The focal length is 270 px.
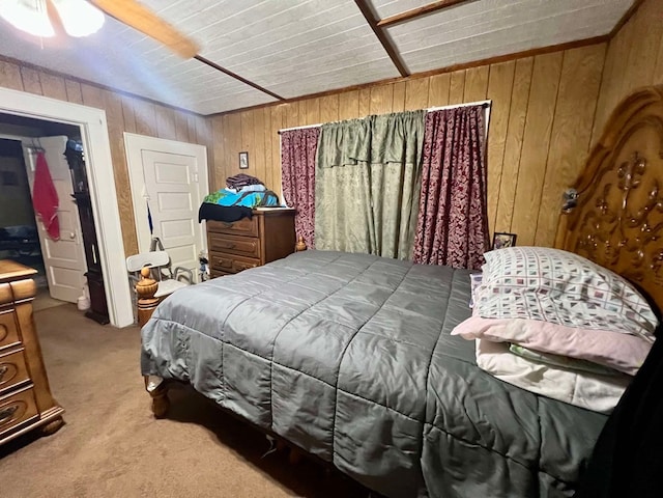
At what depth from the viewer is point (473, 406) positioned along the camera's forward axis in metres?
0.77

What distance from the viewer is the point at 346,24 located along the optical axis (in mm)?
1562

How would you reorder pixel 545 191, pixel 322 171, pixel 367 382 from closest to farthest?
pixel 367 382
pixel 545 191
pixel 322 171

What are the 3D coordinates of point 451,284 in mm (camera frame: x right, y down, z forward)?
(728, 218, 1651)

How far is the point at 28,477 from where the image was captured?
1.25 m

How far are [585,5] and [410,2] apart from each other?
91 cm

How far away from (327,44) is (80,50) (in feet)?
5.51

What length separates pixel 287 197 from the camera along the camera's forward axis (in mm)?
2988

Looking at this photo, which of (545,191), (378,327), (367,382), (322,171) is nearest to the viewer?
(367,382)

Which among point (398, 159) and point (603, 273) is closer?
point (603, 273)

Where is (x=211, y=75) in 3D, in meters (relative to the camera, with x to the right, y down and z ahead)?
(-0.99, -1.44, 2.25)

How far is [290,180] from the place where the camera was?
2.95 m

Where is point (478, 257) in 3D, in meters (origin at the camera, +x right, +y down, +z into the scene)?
(1.17, 0.07, 2.16)

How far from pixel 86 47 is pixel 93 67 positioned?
420 mm

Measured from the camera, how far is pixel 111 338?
249 centimetres

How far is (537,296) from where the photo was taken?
958mm

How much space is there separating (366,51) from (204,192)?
2.55m

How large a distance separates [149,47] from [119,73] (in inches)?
26.3

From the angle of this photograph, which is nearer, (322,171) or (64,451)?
(64,451)

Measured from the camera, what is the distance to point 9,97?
1.98m

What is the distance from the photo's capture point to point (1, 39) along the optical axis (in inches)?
67.8

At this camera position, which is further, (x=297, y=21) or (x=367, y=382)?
(x=297, y=21)

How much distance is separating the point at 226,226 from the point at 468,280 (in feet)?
7.37
